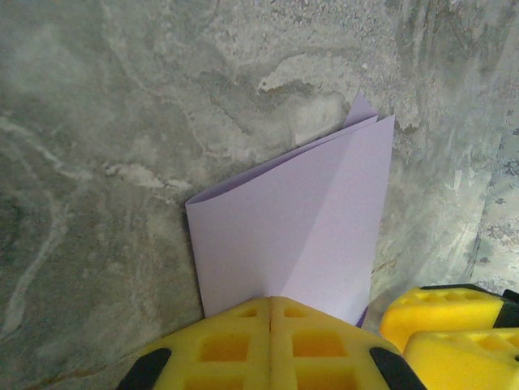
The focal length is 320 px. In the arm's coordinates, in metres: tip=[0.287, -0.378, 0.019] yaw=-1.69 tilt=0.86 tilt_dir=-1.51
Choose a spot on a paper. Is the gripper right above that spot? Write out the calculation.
Paper: at (287, 229)
Spot straight below the gripper: (260, 311)
Gap right in the image ≈ 0.010 m
Gap up in the image ≈ 0.023 m
Image right, in the arm's axes = (cos(yaw), sin(yaw)) = (cos(-1.69), sin(-1.69)) = (-0.119, -0.993)
Image up, in the arm's axes = (-sin(yaw), cos(yaw)) = (0.993, -0.119)
Move = gap right × image right + gap up × image up = 0.010 × (-0.119, -0.993) + 0.023 × (0.993, -0.119) = (0.022, -0.013) m
New position = tip + move = (0.287, -0.378) + (0.022, -0.013) = (0.309, -0.391) m
Length of the move = √(0.022² + (-0.013)²) = 0.026 m
Lined up (within 0.02 m)? 0.026 ≥ 0.02, so no
